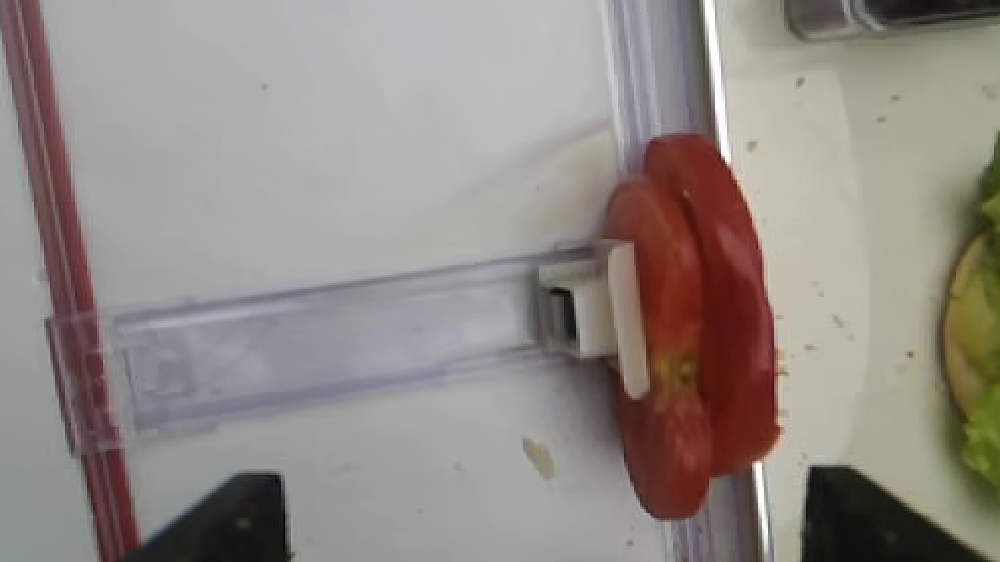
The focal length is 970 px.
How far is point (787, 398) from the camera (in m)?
0.311
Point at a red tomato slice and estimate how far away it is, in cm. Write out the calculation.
Position in the image: (686, 163)
Edge pixels: (686, 135), (758, 458)
Span in the image = √((758 - 686)² + (458 - 135)²) = 331 px
Real span ≈ 8.5 cm
Depth = focal length · real span / span in the image = 970 · 8.5 / 331 = 24.9 cm
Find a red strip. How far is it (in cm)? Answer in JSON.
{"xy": [66, 260], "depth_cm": 26.6}
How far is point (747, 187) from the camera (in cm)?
30.2
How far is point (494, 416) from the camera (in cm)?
29.4
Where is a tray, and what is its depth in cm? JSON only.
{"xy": [858, 141], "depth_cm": 30.8}
